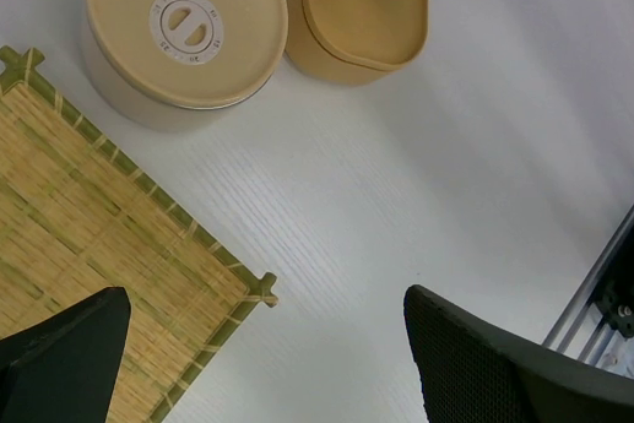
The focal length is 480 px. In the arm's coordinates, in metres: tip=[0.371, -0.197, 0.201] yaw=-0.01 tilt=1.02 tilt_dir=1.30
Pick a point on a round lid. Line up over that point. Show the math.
Round lid: pixel (188, 19)
Spot straight below the gripper: (161, 291)
Error right in the image ~ 0.000 m
Error up in the image ~ 0.152 m
Image right, in the arm's axes = (cos(yaw), sin(yaw)) = (cos(-0.01), sin(-0.01)) = (1.000, -0.010)
Image up, in the arm's axes = (-sin(yaw), cos(yaw)) = (0.010, 1.000)
Move = error right * image right + error up * image up = 0.000 * (1.000, -0.010) + 0.152 * (0.010, 1.000) = (0.002, 0.152) m
Goal = tip + move = (0.371, -0.197) + (0.002, 0.152) = (0.373, -0.045) m
Length of the move = sqrt(0.002**2 + 0.152**2) = 0.152 m
Already lined up (within 0.02 m)? 0.152 >= 0.02, so no
